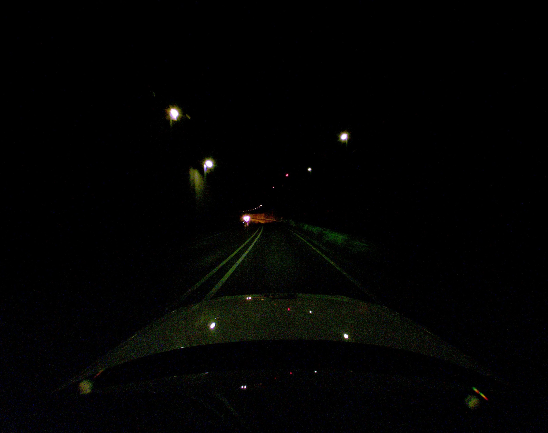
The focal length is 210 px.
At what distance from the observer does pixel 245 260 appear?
270 inches

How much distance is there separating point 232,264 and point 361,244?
4.08 meters

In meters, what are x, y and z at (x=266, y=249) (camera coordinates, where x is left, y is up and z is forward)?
(0.51, -1.51, 9.20)

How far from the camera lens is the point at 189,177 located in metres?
17.2

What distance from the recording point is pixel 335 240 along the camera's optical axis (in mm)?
9113

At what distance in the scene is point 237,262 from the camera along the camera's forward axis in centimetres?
661

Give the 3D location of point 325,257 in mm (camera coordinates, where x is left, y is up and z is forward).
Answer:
(-1691, -1499, 7351)

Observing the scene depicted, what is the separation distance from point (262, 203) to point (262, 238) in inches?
1637

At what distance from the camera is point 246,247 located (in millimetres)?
9622

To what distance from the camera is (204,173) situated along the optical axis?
2120 centimetres

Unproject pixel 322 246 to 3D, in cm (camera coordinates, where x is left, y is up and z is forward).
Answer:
(-207, -144, 958)

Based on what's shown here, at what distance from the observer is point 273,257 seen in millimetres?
7330

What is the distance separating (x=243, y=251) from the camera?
8766 millimetres

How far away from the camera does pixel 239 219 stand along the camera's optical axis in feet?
146
